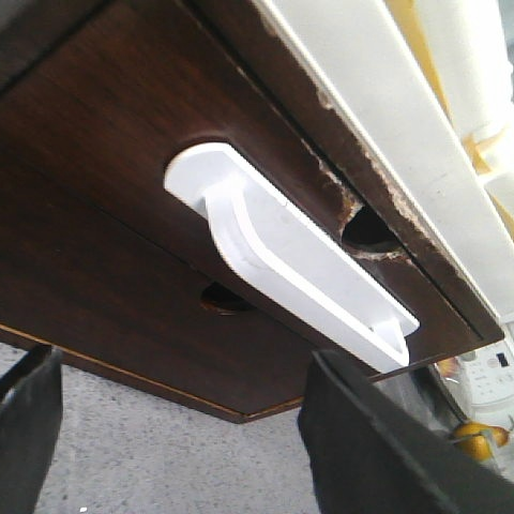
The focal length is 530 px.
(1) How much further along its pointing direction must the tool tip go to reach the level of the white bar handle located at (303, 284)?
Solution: 8.9cm
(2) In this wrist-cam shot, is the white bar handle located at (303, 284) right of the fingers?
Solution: yes
